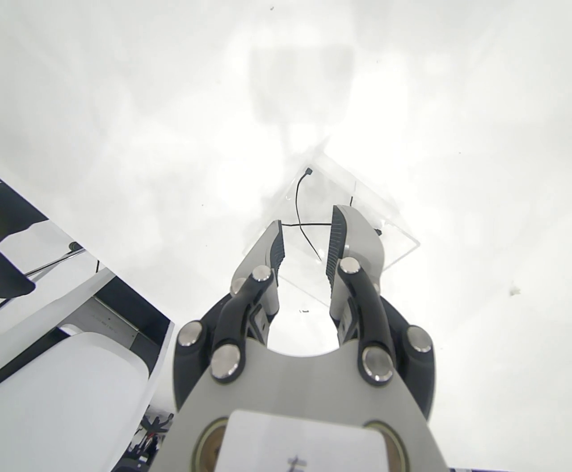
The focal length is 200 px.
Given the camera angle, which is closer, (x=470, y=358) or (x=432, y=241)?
(x=432, y=241)

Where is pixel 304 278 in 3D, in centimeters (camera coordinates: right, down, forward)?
(0.1, 6.0, 21.0)

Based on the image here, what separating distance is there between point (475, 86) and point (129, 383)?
541 mm

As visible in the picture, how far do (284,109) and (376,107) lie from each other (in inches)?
2.45

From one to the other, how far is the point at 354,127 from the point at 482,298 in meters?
0.201

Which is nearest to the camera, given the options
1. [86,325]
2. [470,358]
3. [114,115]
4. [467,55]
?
[467,55]

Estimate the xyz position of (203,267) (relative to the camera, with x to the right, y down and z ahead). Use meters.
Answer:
(-0.113, 0.054, 0.226)

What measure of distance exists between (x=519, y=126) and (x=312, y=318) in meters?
0.246

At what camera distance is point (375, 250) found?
94 mm

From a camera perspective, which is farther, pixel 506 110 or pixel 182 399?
pixel 506 110

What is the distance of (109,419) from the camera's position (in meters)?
0.286

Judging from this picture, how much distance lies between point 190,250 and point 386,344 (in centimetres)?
21.6

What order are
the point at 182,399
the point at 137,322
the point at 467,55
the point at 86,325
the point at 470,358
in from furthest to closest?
the point at 137,322 → the point at 86,325 → the point at 470,358 → the point at 467,55 → the point at 182,399

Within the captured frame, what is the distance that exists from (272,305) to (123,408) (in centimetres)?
42.2

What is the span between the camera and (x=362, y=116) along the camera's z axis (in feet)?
0.442

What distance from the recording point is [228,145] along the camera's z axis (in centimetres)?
15.7

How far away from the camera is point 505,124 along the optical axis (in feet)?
0.416

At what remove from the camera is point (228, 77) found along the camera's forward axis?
0.135m

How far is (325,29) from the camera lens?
0.117m

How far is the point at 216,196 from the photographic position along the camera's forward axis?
18.0 cm

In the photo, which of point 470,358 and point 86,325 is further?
point 86,325

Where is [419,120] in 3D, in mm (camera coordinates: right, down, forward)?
(77, -67, 131)

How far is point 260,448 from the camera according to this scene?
43 mm
